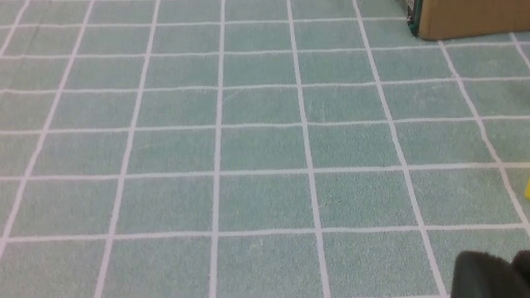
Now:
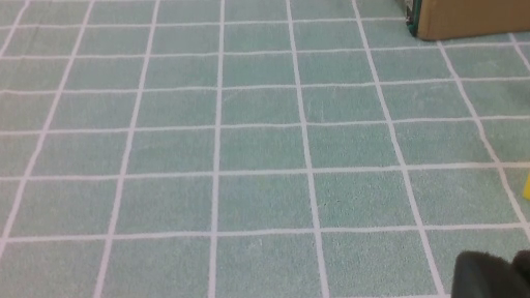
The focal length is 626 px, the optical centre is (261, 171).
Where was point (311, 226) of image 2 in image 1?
[312, 226]
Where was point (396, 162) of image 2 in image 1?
[398, 162]
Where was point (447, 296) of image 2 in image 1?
[448, 296]
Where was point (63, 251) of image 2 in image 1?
[64, 251]
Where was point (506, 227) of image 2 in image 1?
[508, 227]
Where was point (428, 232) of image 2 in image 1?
[429, 232]
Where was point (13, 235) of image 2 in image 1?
[14, 235]
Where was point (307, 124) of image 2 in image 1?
[308, 124]
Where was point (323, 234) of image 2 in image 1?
[324, 234]
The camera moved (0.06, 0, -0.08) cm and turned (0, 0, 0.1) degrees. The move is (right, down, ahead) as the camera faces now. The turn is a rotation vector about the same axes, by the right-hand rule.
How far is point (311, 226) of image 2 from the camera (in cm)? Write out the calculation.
Same point in image 1: (312, 226)
Lens distortion: small
With the camera's turn undone = (312, 226) rotated by (0, 0, -0.1) degrees = (312, 226)
Parallax in x = 312 - 311 = 1 px, too small to triangulate
Depth: about 29.5 cm
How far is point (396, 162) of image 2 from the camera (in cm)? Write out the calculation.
Same point in image 1: (398, 162)
Lens distortion: small
With the camera's turn undone = (398, 162) rotated by (0, 0, -0.1) degrees = (398, 162)
Parallax in x = 398 - 396 = 2 px, too small to triangulate
Depth: about 32.7 cm
